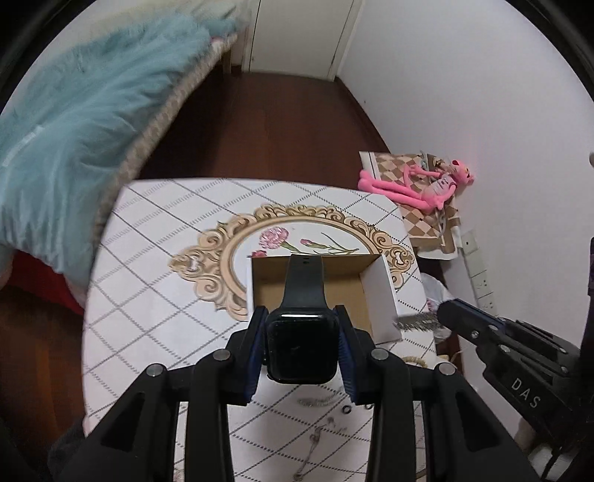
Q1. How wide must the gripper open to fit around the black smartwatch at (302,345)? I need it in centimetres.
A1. ~3.2 cm.

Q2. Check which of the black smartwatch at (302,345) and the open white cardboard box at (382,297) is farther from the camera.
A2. The open white cardboard box.

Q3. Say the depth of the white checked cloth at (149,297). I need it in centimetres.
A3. ~27.0 cm.

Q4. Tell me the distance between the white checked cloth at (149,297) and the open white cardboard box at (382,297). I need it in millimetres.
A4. ~329 mm.

